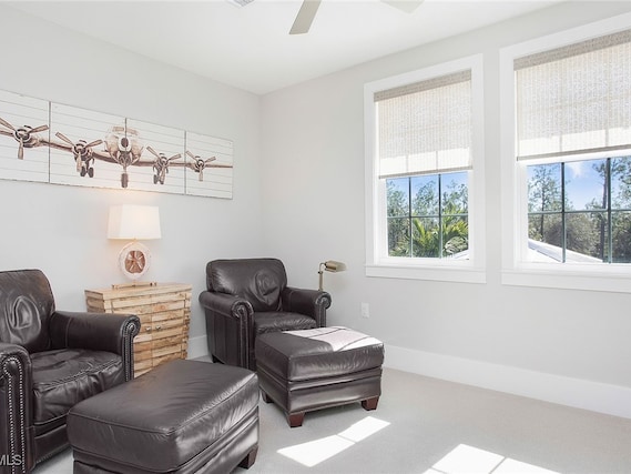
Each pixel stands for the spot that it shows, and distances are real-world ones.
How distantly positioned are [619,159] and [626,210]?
1.10 feet

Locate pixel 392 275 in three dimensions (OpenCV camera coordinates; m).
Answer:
(0.66, 0.34, 3.67)

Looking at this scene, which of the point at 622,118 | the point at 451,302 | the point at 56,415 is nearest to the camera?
the point at 56,415

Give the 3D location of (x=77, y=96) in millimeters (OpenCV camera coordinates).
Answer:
(-1818, -1073, 3123)

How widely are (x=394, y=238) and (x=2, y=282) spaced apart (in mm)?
2934

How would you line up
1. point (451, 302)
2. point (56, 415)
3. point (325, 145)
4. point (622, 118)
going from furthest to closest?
1. point (325, 145)
2. point (451, 302)
3. point (622, 118)
4. point (56, 415)

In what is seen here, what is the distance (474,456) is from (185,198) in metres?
3.08

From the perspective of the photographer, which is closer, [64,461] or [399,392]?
[64,461]

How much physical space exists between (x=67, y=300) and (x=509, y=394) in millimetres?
3297

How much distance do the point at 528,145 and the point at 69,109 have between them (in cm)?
338

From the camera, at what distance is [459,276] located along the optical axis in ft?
10.9

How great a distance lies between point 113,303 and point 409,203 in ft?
8.30

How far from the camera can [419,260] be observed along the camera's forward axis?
364cm

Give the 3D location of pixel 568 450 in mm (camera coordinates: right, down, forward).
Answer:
(1308, 1103, 2217)

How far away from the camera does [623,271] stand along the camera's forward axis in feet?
8.95

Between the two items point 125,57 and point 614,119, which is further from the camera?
point 125,57

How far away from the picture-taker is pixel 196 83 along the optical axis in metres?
4.03

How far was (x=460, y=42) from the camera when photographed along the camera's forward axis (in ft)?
10.9

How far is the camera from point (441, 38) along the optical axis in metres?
3.39

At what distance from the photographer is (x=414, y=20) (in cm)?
308

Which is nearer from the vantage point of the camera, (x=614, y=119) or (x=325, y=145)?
(x=614, y=119)

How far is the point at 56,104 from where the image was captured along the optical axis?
118 inches

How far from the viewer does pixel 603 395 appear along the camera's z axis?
2.72 m
